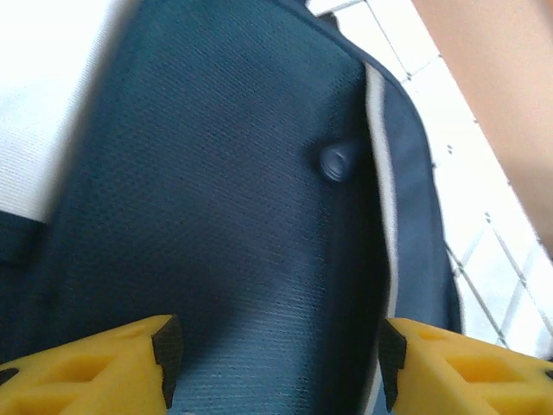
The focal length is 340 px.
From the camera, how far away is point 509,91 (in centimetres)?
48.3

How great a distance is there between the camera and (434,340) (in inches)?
3.01

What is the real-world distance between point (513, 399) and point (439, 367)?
1.2 centimetres

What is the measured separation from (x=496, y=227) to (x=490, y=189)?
5.0cm

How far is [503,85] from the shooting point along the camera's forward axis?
484mm

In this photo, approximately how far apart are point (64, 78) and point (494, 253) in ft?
1.535

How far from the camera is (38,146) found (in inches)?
7.06

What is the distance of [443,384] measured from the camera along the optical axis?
0.200ft

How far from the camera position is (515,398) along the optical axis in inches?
2.30

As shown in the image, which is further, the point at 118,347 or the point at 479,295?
the point at 479,295

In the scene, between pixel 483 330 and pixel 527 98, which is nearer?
pixel 483 330

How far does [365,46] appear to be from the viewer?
0.360 metres

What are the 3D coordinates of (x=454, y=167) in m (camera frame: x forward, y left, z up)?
(0.405, -0.214, 0.050)

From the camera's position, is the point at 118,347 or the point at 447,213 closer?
the point at 118,347

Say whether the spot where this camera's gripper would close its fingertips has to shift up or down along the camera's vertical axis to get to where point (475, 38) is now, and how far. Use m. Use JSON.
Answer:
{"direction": "up", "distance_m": 0.274}

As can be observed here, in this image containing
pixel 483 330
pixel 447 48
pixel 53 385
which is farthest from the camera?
pixel 447 48

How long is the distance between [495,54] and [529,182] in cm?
20.3

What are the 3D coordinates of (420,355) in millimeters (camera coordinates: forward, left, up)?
(70, -30, -30)

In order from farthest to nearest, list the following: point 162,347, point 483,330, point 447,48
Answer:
point 447,48 → point 483,330 → point 162,347

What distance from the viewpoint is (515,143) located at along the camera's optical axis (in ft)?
1.674

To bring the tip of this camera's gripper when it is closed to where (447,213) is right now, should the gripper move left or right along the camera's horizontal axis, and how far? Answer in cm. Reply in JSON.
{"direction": "right", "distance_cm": 19.0}

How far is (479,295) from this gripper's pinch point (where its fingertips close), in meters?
0.369

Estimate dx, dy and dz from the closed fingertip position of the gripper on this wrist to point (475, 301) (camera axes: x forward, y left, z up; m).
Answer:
(0.279, -0.220, -0.067)

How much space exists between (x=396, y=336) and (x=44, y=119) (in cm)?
20.2

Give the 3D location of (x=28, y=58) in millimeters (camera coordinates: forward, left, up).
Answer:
(188, 137, 84)

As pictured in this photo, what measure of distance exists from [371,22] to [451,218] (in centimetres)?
23.5

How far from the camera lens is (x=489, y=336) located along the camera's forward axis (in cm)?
37.3
